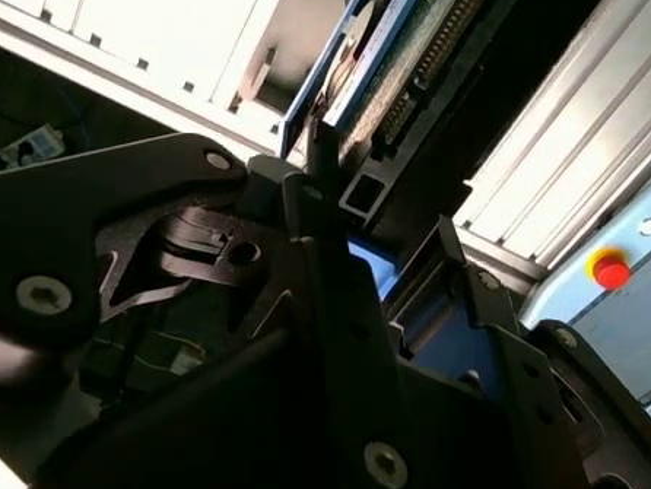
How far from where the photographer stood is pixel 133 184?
93 millimetres

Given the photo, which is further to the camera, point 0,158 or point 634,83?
point 0,158

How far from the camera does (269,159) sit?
0.129 m

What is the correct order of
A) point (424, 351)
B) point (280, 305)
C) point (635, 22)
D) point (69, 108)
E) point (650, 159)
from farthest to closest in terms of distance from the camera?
point (69, 108), point (650, 159), point (635, 22), point (424, 351), point (280, 305)

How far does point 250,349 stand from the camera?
0.271 feet

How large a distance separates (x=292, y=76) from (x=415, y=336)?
0.370 metres

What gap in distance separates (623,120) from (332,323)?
1.611 feet

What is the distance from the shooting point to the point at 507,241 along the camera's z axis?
554mm

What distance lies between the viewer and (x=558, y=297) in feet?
1.793

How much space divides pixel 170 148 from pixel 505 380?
71mm

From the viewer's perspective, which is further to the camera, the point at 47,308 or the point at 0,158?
the point at 0,158

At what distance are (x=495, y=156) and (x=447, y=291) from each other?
40.7 cm

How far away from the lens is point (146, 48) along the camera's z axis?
0.454 m

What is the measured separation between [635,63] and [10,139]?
1377 millimetres

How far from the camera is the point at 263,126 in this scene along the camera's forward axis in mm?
491

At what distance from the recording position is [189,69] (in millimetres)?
463

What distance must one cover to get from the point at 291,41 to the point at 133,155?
376 mm

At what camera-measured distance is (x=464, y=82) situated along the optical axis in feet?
0.415

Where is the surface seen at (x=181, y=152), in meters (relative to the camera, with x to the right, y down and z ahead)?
(-0.027, -0.017, 0.106)

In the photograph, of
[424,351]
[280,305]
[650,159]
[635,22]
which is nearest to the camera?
[280,305]

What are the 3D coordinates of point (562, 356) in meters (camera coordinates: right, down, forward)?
(0.048, 0.023, 0.118)

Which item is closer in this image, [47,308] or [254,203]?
[47,308]

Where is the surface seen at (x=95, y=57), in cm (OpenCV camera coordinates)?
(-18.5, -15.1, 45.7)
